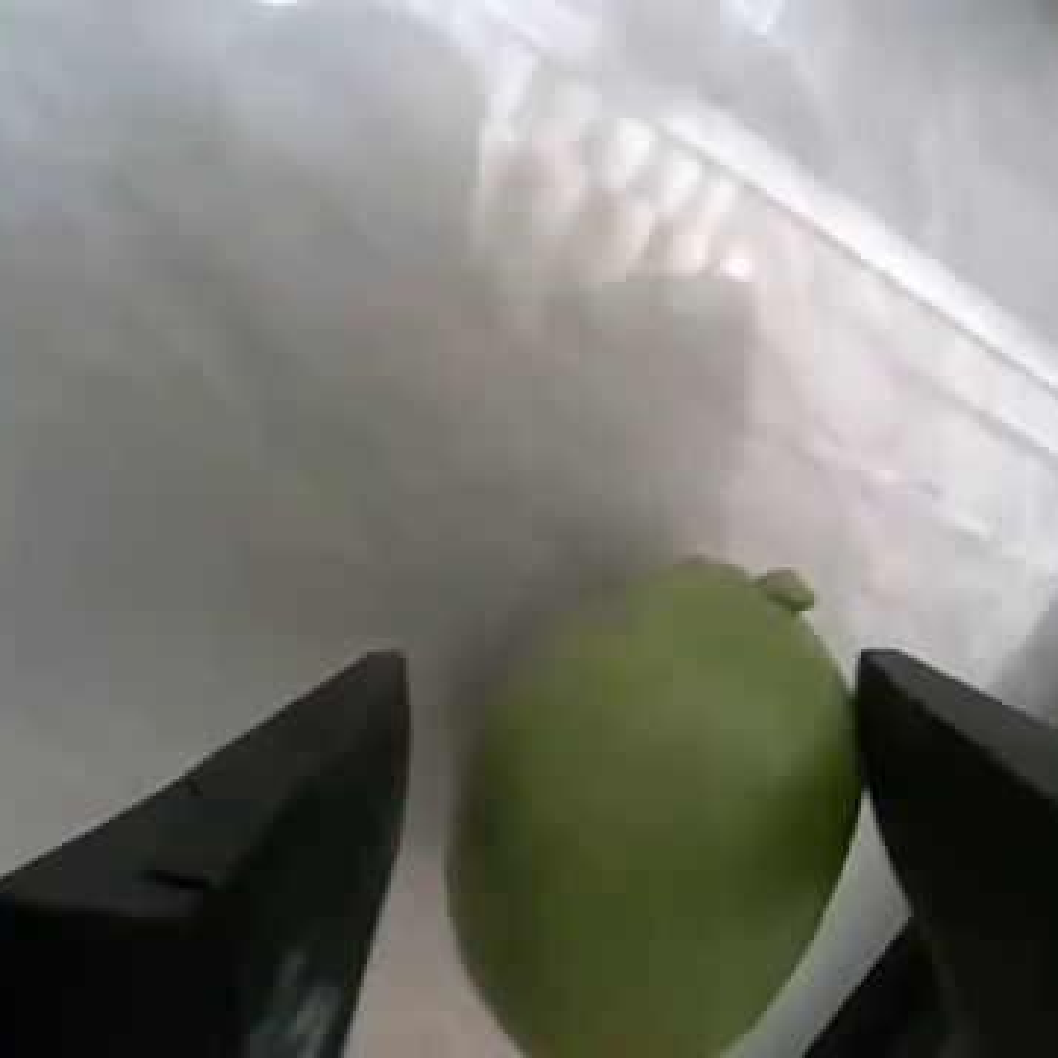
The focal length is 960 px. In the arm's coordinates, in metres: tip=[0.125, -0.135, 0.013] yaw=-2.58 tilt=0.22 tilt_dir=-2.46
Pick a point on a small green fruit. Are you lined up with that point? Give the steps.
Small green fruit: at (659, 806)
Going straight down, the gripper lands at: (632, 695)
Error right in the image ≈ -0.002 m
Error up in the image ≈ -0.003 m
Image right, in the arm's axes = (cos(yaw), sin(yaw)) = (cos(-2.58), sin(-2.58)) = (-0.846, -0.533)
Image up, in the arm's axes = (-sin(yaw), cos(yaw)) = (0.533, -0.846)
Move = error right × image right + error up × image up = -0.002 × (-0.846, -0.533) + (-0.003) × (0.533, -0.846) = (0.000, 0.004) m
New position = tip + move = (0.125, -0.135) + (0.000, 0.004) = (0.125, -0.131) m
Distance to move = √(0.000² + 0.004²) = 0.004 m
Lined up (within 0.02 m)? 0.004 < 0.02, so yes
